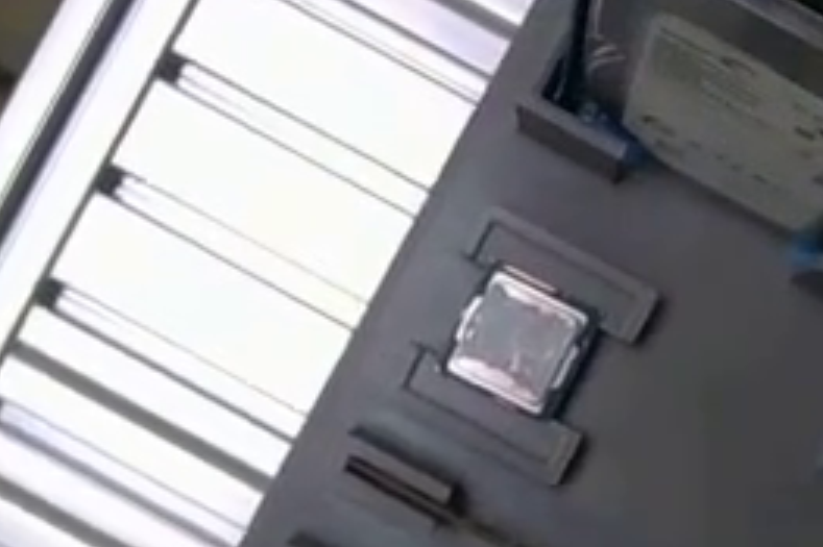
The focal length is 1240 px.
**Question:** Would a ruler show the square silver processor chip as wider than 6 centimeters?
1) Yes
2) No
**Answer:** 2) No

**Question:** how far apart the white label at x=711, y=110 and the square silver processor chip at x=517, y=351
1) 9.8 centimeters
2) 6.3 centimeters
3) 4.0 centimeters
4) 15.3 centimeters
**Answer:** 1) 9.8 centimeters

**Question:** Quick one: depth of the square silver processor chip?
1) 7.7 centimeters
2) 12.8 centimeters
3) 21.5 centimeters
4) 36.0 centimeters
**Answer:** 4) 36.0 centimeters

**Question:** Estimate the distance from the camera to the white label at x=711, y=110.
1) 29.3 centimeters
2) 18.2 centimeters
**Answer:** 1) 29.3 centimeters

